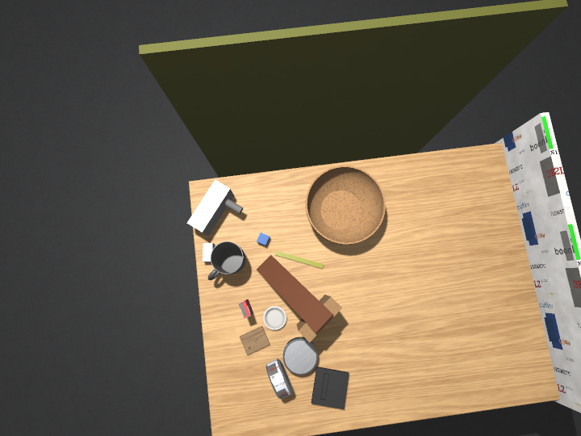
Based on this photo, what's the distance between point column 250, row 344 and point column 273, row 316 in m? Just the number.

0.088

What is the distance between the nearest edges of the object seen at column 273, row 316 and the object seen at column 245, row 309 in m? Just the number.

0.025

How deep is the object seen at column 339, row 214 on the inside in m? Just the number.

0.082

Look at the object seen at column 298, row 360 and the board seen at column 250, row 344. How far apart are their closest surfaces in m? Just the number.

0.036

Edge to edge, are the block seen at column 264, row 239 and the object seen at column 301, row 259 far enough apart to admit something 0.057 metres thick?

No

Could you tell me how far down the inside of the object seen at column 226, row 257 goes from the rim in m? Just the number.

0.099

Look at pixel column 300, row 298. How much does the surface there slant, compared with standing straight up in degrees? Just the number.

51

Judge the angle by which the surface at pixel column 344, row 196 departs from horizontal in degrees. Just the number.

0

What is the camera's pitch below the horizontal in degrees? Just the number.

81

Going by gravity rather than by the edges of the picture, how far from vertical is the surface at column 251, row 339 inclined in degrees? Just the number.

89

